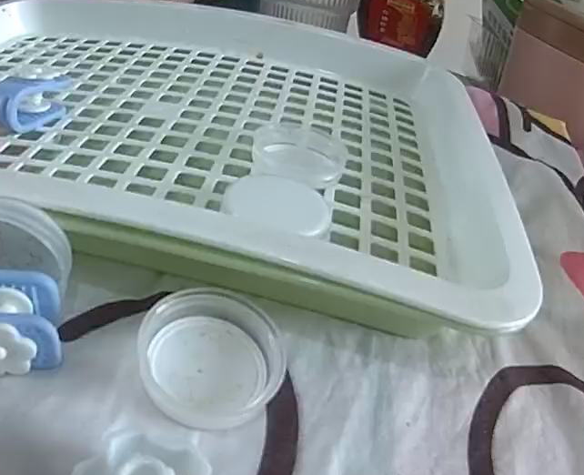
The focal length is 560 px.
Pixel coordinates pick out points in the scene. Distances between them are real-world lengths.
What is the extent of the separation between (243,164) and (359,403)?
0.12 metres

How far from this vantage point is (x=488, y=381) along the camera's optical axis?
0.18 m

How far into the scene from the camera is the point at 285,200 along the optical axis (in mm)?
195

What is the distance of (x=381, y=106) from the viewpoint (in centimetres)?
32.4

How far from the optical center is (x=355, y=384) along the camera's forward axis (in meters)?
0.16

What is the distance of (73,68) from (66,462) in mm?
246

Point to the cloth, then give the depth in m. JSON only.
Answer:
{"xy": [373, 469], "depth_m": 0.140}

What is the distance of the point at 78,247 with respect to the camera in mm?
172

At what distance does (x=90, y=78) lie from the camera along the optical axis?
29.1 centimetres

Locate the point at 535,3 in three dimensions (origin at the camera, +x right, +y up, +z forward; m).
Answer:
(0.181, 0.171, 0.350)

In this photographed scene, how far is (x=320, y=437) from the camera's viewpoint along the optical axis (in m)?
0.14

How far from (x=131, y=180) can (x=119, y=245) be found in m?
0.04

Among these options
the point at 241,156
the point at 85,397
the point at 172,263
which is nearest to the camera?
the point at 85,397

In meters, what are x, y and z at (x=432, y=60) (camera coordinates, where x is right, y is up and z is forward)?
(0.147, 0.179, 0.532)

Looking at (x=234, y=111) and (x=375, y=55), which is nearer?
(x=234, y=111)

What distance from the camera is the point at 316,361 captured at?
0.540 feet

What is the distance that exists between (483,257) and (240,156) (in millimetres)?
110

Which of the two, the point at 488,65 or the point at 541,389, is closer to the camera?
the point at 541,389
